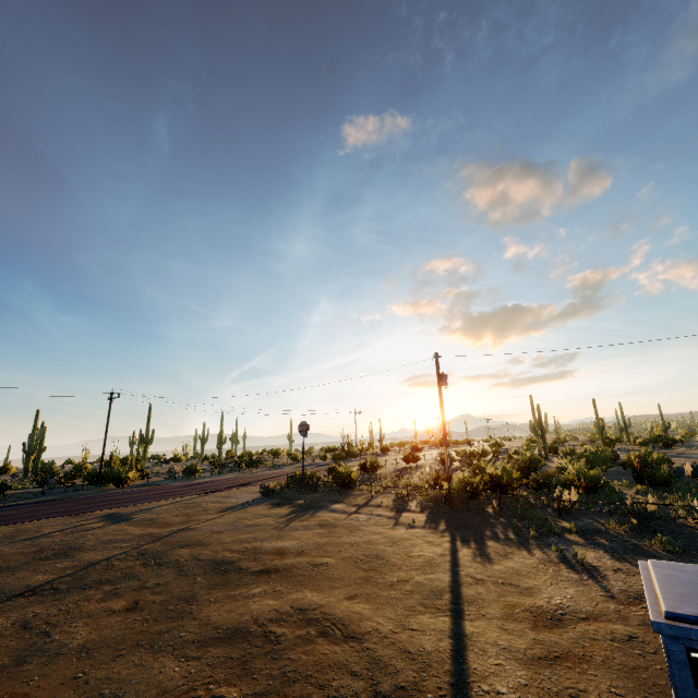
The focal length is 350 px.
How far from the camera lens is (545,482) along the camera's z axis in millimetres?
20141

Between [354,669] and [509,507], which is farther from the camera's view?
[509,507]

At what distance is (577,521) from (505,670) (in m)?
11.3

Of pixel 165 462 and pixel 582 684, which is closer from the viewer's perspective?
pixel 582 684

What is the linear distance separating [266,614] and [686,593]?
7805mm

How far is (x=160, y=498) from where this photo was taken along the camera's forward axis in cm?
2177

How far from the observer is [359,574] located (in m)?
9.43

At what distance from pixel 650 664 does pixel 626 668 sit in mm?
452

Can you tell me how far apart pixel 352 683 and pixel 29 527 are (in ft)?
58.0

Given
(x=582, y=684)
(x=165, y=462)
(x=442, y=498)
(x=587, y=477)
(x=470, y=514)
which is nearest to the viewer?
(x=582, y=684)

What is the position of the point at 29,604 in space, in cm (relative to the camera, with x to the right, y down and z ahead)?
(-759, 609, 830)

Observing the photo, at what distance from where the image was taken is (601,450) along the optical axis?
3278 cm

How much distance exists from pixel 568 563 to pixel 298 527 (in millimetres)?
9514

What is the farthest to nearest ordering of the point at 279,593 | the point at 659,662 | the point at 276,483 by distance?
the point at 276,483
the point at 279,593
the point at 659,662

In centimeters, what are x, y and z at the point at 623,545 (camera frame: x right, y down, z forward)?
(871, 625, 1108)

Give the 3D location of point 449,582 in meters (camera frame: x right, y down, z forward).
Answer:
(2.50, 5.79, 8.63)

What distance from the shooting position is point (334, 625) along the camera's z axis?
6879 mm

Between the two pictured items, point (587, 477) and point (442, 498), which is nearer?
point (442, 498)

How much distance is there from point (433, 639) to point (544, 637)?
2.00 meters

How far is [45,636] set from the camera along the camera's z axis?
22.6 feet

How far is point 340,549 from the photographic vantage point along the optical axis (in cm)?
1152

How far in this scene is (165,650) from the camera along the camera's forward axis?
6.27 metres

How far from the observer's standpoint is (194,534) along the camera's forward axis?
13.4m
